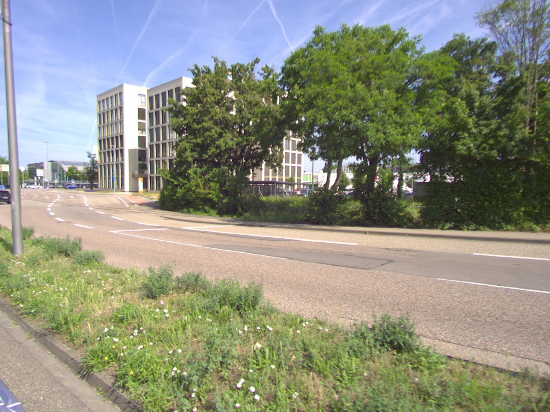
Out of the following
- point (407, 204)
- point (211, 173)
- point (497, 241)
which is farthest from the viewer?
point (211, 173)

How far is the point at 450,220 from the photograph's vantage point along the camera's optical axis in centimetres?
1553

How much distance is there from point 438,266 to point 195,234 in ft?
33.1

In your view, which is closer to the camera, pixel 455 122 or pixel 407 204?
pixel 455 122

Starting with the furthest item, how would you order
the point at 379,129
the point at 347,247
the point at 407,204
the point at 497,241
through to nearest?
the point at 407,204 → the point at 379,129 → the point at 497,241 → the point at 347,247

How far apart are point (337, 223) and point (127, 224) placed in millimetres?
12573

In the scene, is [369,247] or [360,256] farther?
[369,247]

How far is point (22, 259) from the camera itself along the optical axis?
7.56m

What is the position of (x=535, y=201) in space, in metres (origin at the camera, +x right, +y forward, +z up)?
(10.10, 13.89, 0.16)

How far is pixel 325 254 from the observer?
350 inches

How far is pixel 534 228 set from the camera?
13.7m

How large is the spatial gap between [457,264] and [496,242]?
5149 millimetres

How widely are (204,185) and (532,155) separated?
24.0 metres

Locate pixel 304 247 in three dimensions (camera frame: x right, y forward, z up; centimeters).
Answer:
(86, 1048, -122)

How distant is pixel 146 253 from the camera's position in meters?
9.08

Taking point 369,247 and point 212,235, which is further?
point 212,235

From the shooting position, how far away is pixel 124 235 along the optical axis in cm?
1399

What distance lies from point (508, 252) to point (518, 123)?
693 cm

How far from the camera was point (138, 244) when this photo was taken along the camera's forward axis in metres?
11.0

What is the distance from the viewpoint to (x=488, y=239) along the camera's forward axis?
11944 millimetres

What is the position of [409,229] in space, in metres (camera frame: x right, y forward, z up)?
(5.96, 15.64, -1.03)

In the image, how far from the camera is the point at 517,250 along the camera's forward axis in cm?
950

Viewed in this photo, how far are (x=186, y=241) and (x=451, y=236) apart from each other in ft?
30.9
